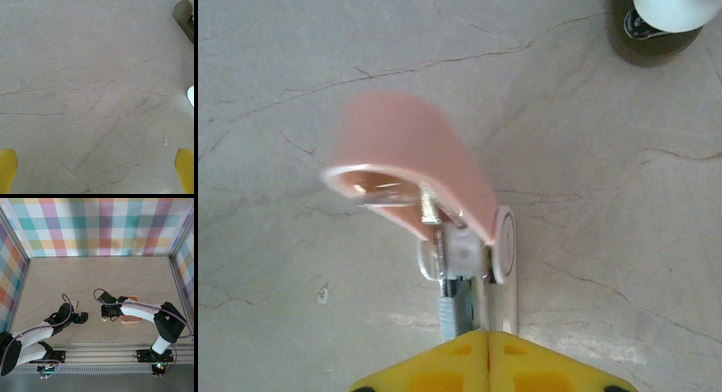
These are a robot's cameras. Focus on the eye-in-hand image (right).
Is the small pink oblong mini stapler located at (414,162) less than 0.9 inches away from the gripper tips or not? no
